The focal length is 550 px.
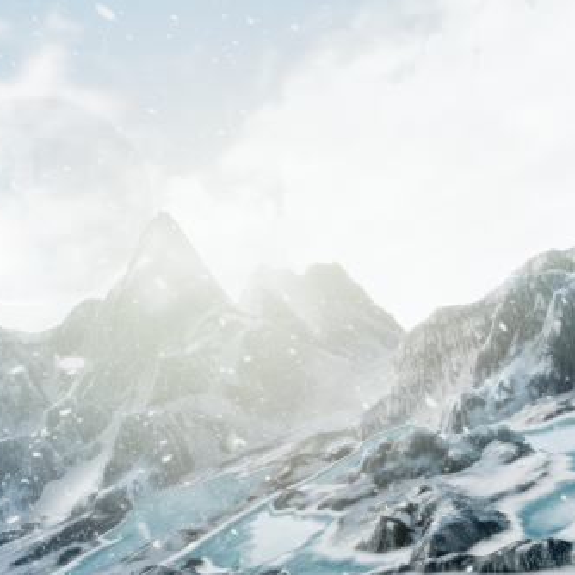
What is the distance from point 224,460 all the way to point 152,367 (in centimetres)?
2657

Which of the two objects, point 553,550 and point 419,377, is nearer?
point 553,550

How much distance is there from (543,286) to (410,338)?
30.4 feet

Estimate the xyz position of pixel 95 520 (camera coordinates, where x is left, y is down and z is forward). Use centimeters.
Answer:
(1045, 1259, 3238)

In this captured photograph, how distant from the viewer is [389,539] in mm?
12395

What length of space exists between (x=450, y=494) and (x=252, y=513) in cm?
1107

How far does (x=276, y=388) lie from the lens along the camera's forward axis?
2070 inches

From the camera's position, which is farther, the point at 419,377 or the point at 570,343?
the point at 419,377

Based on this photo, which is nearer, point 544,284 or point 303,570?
point 303,570

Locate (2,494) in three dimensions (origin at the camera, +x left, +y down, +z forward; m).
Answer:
(24.19, 17.39, 50.35)

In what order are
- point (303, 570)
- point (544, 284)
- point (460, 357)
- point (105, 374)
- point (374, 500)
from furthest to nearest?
point (105, 374) → point (460, 357) → point (544, 284) → point (374, 500) → point (303, 570)

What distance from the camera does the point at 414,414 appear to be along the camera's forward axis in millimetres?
30366

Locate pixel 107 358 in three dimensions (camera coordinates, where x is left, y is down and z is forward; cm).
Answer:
(2144, 828, 6834)

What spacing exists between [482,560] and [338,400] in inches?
1678

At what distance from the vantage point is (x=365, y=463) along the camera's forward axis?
1959 centimetres

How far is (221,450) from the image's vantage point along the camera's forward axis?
46.5m

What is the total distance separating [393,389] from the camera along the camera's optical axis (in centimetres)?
3271

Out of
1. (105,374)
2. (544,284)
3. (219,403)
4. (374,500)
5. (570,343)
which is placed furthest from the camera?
(105,374)

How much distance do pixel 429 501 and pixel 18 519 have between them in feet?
145

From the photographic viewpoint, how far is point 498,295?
31878 mm

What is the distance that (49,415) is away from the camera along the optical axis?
60.4 metres

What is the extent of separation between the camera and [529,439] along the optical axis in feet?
59.9

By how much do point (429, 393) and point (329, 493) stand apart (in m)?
12.7
